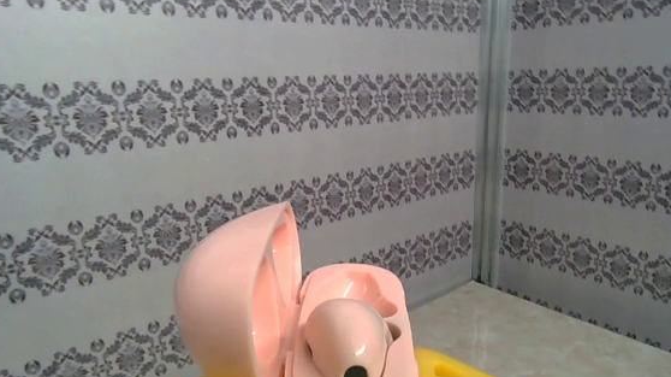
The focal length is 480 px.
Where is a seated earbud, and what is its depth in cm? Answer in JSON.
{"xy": [349, 339], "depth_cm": 6.7}
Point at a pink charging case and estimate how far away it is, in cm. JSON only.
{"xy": [242, 302], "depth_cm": 6.3}
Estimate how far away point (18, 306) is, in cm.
45.4
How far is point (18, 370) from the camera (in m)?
0.463
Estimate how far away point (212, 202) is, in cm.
56.3
